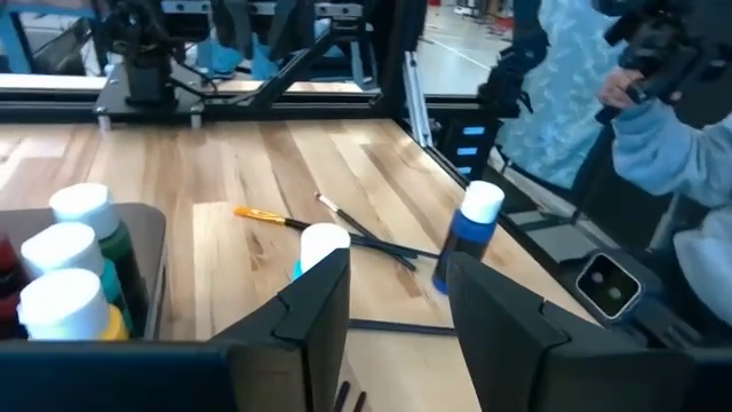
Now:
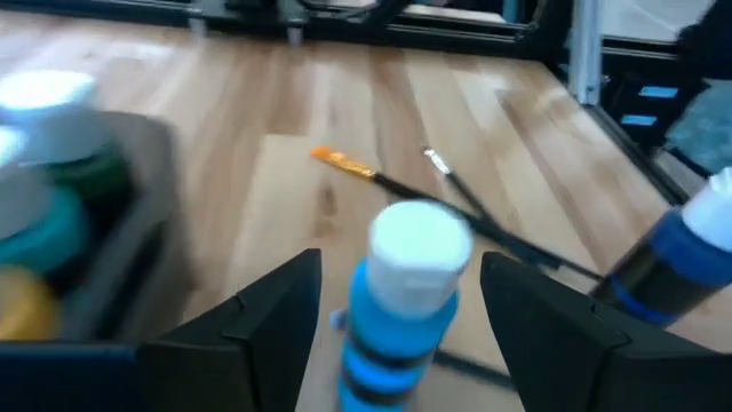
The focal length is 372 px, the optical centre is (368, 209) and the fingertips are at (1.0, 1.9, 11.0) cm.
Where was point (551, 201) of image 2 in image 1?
[411, 219]
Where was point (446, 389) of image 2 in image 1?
[360, 341]
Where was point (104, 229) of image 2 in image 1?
[129, 278]
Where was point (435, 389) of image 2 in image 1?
[353, 342]
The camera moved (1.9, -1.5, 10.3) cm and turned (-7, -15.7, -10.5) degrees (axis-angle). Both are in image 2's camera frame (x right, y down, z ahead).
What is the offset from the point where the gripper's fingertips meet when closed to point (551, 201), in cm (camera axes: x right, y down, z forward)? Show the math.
Match in image 1: (411, 219)
Lens distortion: small, but there's too little parallax to triangulate reliably
Estimated depth ≈ 26.7 cm
Right of the camera ≈ 13.3 cm
Down from the camera ≈ -0.5 cm
Offset = (right, down, depth) - fingertips = (13.3, -0.5, 26.7) - (1.0, 1.9, 11.0) = (12.3, -2.4, 15.7) cm
Between the fingers? no
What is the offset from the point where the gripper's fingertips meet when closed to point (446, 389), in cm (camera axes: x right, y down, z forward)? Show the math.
Match in image 1: (360, 341)
Lens distortion: small
Without the rotation = (360, 341) rotated by (7, 15.7, 10.5) degrees = (442, 300)
Parallax in y = 300 - 389 = -89 px
Pixels from centre = 300 - 209 = 91 px
Depth = (focal length · move down - pixels from centre · move ahead) / parallax = (372 · (-1.5) - 91 · 10.3) / (-89) = (-558 - 937.3) / (-89) = -1495.3 / (-89) = 16.8 cm
Right of the camera = (x - centre x) · depth / focal length = (446 - 368) · 16.8 / 372 = 3.5 cm
Down from the camera = (y - centre y) · depth / focal length = (389 - 209) · 16.8 / 372 = 8.1 cm
Offset = (right, down, depth) - fingertips = (3.5, 8.1, 16.8) - (1.0, 1.9, 11.0) = (2.5, 6.2, 5.8) cm
Between the fingers? no
